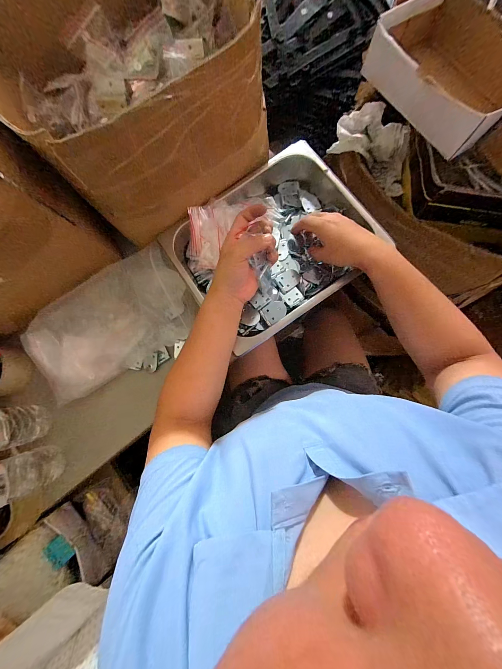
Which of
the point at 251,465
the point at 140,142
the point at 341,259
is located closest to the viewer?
the point at 251,465

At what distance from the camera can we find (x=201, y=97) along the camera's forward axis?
291 millimetres

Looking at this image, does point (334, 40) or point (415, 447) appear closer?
point (415, 447)

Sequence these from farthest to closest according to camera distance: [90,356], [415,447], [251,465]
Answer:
1. [90,356]
2. [251,465]
3. [415,447]

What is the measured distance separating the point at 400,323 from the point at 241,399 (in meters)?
0.390

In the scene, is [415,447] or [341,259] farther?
[341,259]

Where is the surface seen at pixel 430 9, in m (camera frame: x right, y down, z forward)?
(0.307, -0.557, 0.423)

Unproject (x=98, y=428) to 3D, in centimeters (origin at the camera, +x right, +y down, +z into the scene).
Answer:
(-31.2, 19.2, 50.4)

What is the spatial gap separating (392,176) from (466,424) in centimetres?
51.5

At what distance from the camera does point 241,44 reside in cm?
27.3

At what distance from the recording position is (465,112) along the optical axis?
1.183 ft

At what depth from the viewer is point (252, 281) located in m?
0.368

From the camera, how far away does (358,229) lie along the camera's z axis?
1.166ft

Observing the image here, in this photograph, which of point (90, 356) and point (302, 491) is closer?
point (302, 491)

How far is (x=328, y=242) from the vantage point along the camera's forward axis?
14.92 inches

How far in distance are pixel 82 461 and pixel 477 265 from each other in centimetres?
80.6

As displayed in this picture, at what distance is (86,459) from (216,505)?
38.2 cm

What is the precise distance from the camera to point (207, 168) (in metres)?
0.381

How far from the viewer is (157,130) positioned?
293 millimetres

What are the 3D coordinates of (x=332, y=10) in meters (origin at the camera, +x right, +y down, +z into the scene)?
(0.160, -0.632, 0.482)

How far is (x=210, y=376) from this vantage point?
14.16 inches

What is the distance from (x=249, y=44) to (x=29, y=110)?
12.69 inches

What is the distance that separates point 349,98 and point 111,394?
2.570ft
